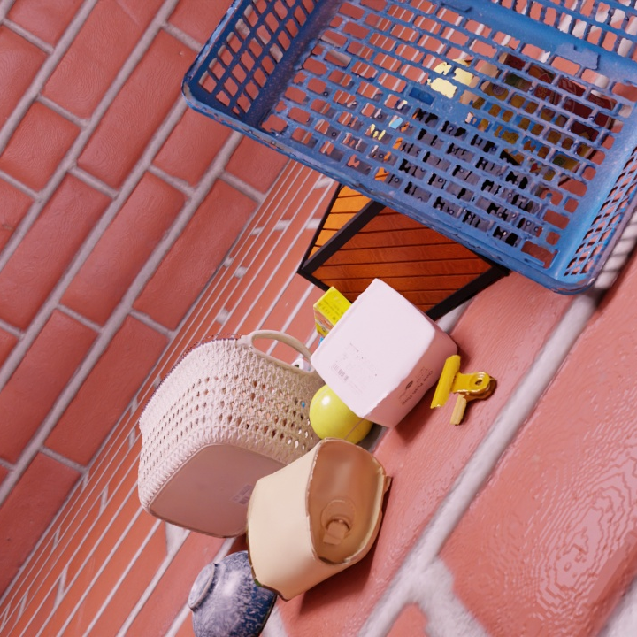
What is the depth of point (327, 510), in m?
0.667
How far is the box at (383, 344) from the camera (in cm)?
76.5
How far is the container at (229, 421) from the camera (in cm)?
92.2
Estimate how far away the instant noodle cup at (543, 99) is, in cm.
75.6
